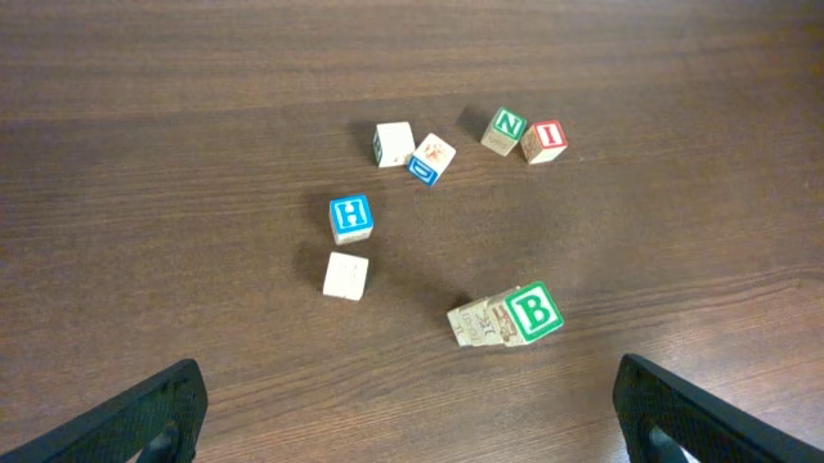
narrower than 0.019 metres, the green-lettered cube at [507, 124]? Return a boolean.
false

